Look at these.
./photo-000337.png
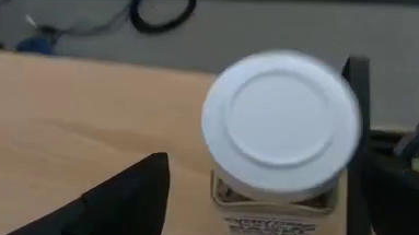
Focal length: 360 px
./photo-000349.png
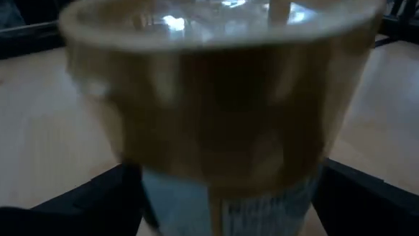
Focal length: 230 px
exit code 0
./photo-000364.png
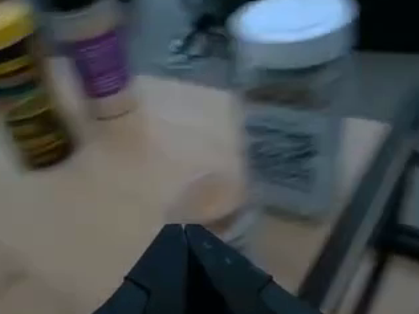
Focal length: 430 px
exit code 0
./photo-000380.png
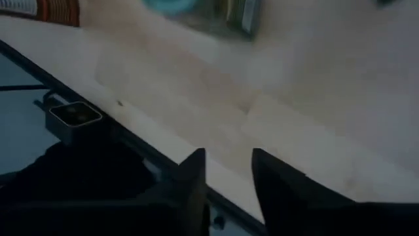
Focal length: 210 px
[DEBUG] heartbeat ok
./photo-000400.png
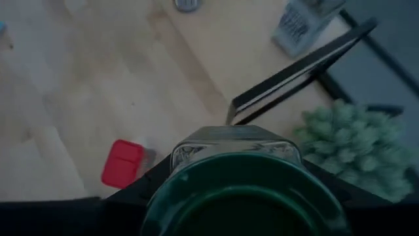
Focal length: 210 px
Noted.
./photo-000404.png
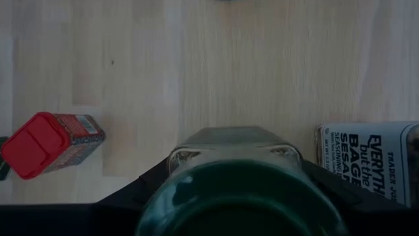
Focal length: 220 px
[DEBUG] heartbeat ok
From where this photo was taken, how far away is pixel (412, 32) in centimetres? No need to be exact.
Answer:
about 15 cm
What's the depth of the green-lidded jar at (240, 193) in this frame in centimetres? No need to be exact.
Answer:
about 5 cm
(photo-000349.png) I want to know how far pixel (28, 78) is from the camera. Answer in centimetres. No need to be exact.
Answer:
about 28 cm
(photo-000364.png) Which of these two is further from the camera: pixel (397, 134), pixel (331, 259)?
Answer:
pixel (397, 134)
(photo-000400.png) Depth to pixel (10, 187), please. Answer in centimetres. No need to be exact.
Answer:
about 37 cm
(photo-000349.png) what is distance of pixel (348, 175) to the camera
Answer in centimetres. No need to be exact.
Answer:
about 8 cm
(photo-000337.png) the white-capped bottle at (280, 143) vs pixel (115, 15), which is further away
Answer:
pixel (115, 15)
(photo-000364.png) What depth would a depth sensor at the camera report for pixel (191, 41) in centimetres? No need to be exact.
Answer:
about 242 cm
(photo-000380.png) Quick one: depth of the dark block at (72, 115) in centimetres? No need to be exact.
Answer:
about 24 cm
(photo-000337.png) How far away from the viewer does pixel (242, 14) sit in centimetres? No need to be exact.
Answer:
about 150 cm
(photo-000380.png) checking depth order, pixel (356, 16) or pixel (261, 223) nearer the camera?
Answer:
pixel (356, 16)
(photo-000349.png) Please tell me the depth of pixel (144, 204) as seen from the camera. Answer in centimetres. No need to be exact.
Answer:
about 9 cm
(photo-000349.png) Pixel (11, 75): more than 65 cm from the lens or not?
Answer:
no
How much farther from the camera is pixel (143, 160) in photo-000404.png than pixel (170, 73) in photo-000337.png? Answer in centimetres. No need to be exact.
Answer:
6 cm
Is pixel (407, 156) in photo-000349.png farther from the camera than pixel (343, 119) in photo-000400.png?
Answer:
no
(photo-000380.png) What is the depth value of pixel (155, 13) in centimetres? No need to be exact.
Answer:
about 22 cm
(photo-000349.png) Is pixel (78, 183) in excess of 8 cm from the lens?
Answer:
yes
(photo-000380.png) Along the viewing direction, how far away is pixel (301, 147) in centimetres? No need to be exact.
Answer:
about 19 cm
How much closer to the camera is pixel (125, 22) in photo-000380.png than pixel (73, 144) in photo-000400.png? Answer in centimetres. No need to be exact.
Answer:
15 cm
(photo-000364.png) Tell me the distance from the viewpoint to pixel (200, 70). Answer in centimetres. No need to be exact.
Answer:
about 217 cm
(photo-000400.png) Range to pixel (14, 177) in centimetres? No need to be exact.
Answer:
about 37 cm
